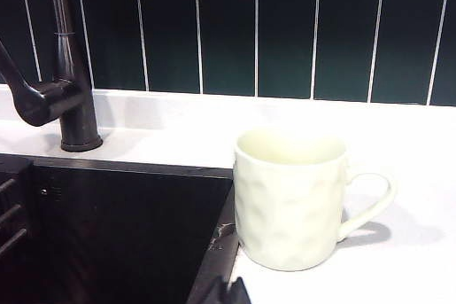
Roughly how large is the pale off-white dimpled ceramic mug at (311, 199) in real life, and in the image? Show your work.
True size ≈ 12.0 cm
Edges: (235, 199), (392, 199)
Size in the image = 392 - 235 = 157 px
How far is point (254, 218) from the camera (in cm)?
29.7
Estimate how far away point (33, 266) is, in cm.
50.1
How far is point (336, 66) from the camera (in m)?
0.532
